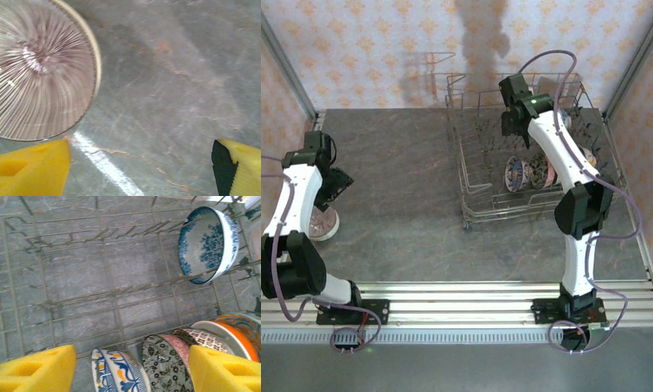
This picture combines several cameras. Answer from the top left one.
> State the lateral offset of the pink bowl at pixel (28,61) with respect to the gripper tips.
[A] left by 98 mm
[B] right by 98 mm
[A]
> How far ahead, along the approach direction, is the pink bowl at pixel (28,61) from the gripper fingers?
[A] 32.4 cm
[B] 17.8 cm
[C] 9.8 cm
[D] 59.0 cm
[C]
